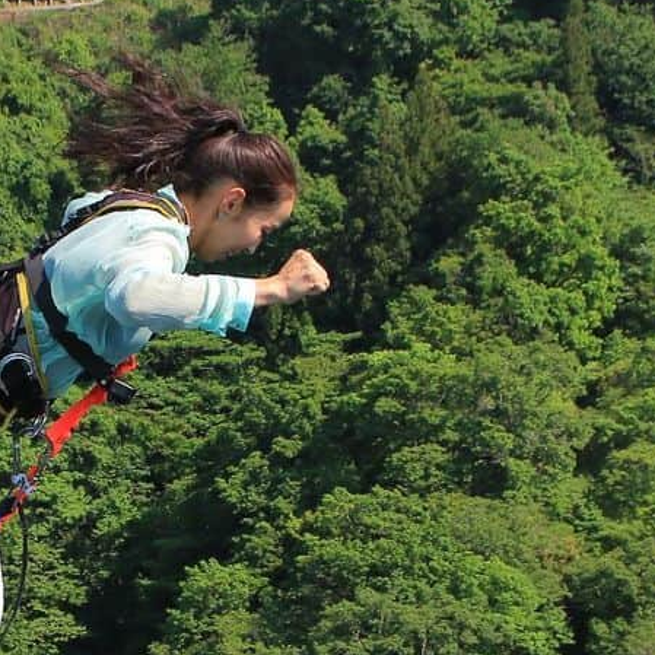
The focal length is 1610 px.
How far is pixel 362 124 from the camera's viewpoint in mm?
40440

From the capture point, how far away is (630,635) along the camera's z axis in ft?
72.9

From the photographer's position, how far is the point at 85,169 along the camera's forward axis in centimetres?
436

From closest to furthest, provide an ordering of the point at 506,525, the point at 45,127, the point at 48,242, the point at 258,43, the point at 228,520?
the point at 48,242 < the point at 506,525 < the point at 228,520 < the point at 45,127 < the point at 258,43

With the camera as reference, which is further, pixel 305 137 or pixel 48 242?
pixel 305 137

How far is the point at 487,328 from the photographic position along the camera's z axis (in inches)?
1196

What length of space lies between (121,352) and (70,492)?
26584mm

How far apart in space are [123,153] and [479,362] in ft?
78.1

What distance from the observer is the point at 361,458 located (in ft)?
90.7

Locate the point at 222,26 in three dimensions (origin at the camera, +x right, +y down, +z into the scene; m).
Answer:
(-2.79, -7.89, 43.08)

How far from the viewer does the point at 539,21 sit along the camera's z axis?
4459cm

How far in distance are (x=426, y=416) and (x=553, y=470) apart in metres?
2.31

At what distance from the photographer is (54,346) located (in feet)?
11.8

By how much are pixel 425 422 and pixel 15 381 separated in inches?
911

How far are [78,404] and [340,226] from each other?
31.1 meters

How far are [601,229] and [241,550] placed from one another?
425 inches

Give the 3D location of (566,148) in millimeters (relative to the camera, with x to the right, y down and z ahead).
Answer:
(5217, -3891, 35912)

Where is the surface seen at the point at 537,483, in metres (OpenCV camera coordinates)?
(3.31, 2.47, 25.42)

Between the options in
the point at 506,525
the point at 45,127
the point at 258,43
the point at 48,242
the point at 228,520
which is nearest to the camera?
the point at 48,242

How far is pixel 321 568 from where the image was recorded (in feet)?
77.3

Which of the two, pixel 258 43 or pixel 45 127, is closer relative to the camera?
pixel 45 127

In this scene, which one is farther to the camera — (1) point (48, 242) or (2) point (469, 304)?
(2) point (469, 304)

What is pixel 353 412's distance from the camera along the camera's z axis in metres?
27.8
